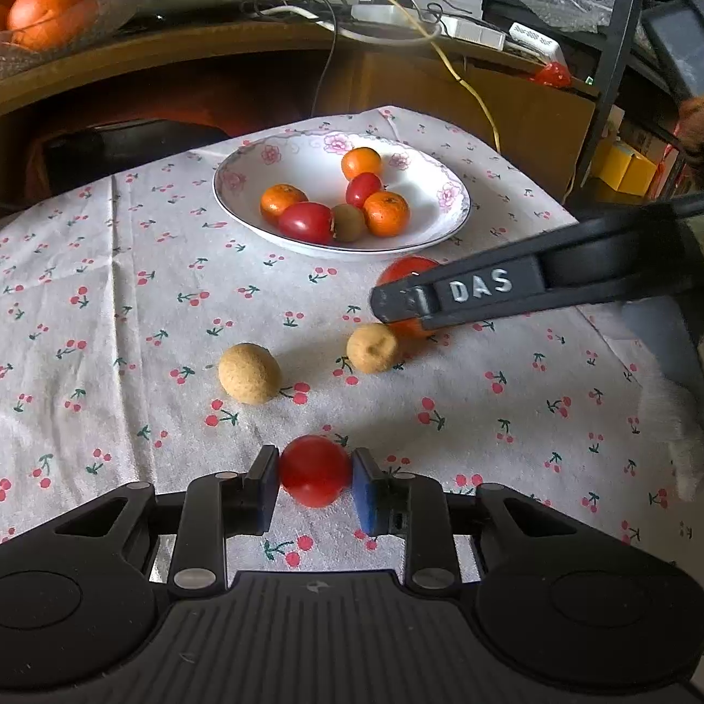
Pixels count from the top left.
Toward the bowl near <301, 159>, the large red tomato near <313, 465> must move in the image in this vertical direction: up.
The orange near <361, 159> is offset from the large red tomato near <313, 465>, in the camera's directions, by 4 cm to the right, 20 cm up and 15 cm forward.
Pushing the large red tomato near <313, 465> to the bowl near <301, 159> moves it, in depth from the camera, farther
